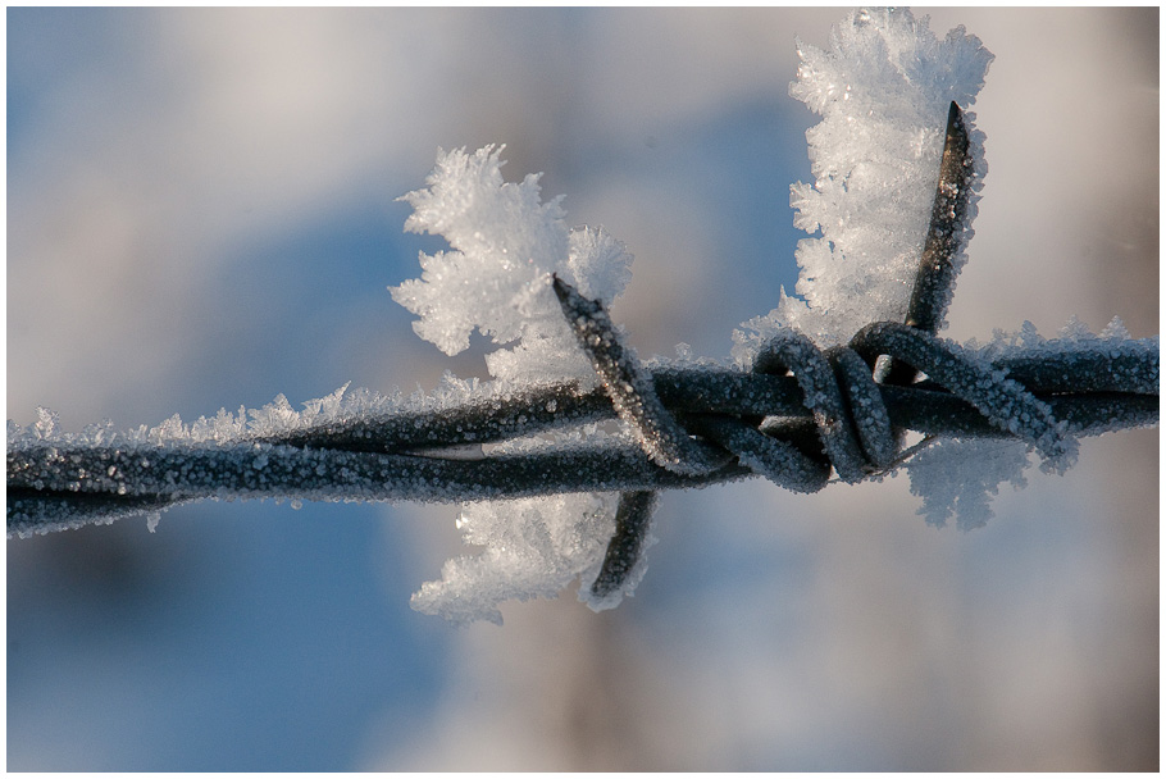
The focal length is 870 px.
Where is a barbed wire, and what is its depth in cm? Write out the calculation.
Pixel: (660, 418)
Opposite edges: (7, 510), (1152, 356)
Apparent size = √((1152 − 7)² + (510 − 356)²) = 1155 px
Actual size ≈ 6.1 cm
Distance = focal length × actual size ÷ apparent size = 870 × 6.1 ÷ 1155 = 4.6 cm
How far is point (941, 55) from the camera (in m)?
0.05
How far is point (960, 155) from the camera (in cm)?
4.7
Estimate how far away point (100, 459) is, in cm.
4.4
